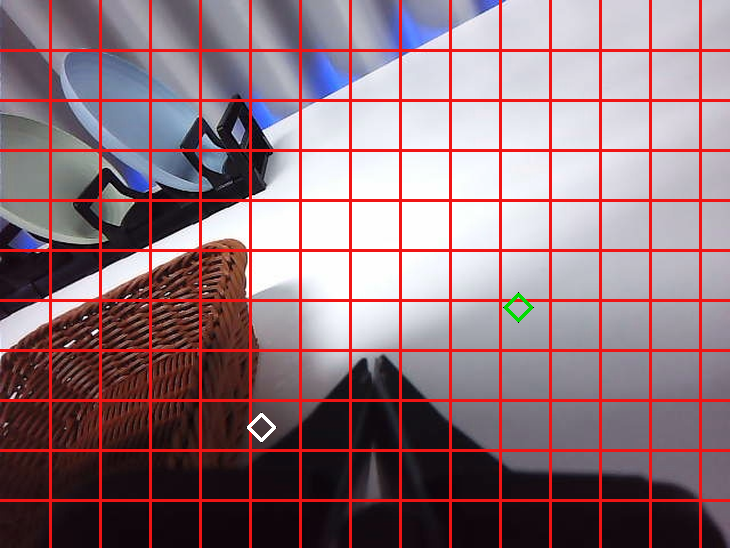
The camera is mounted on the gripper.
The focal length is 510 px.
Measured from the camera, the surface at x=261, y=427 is 29.1 cm away.
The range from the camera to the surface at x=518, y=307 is 27.3 cm.
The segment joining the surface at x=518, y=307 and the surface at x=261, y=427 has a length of 15.7 cm.
